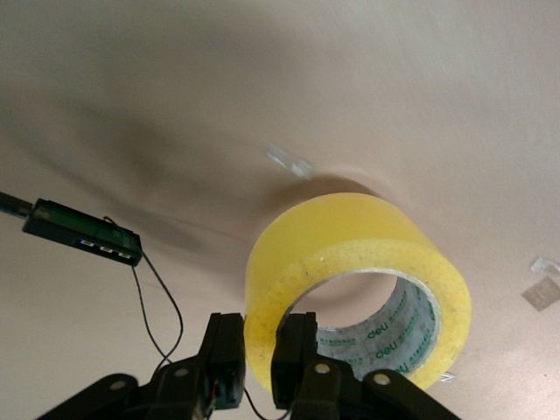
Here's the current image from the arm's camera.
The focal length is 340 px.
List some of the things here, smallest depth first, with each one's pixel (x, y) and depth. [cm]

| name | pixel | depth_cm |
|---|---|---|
| clear tape piece | [303, 169] | 20.3 |
| brown square patch | [546, 291] | 25.7 |
| clear tape piece | [448, 377] | 29.9 |

